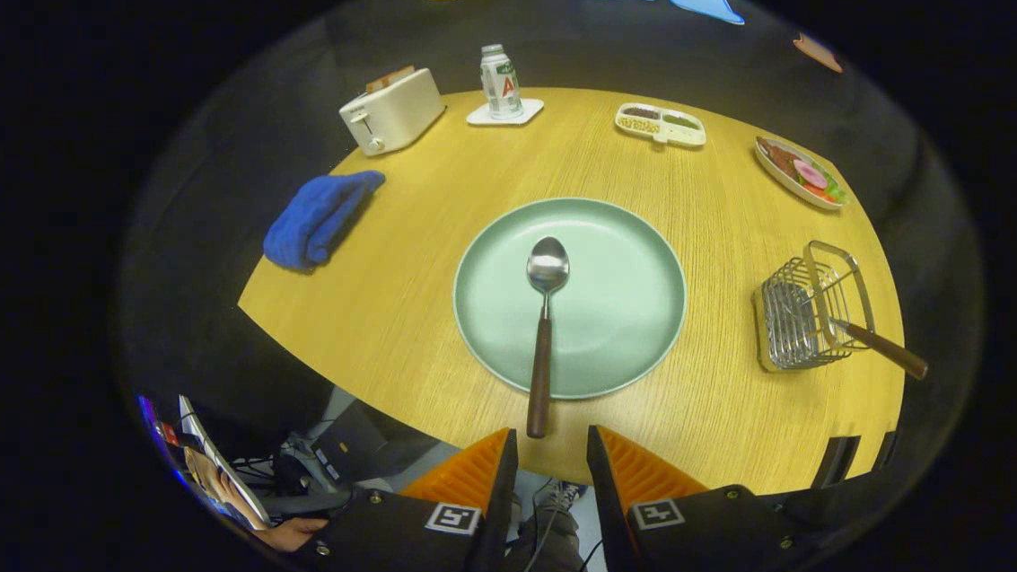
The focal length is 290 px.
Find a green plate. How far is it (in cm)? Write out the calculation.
Position in the image: (626, 287)
Edges: (452, 299), (687, 299)
Size in the image = 687 − 452 = 235 px
Physical size ≈ 20.7 cm
Distance = focal length × physical size ÷ size in the image = 290 × 20.7 ÷ 235 = 25.5 cm
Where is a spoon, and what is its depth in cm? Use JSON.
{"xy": [544, 323], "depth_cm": 23.6}
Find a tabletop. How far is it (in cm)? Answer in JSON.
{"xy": [411, 278], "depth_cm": 29.8}
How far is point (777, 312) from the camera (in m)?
0.208
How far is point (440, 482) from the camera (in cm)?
9.0
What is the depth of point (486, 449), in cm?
12.1
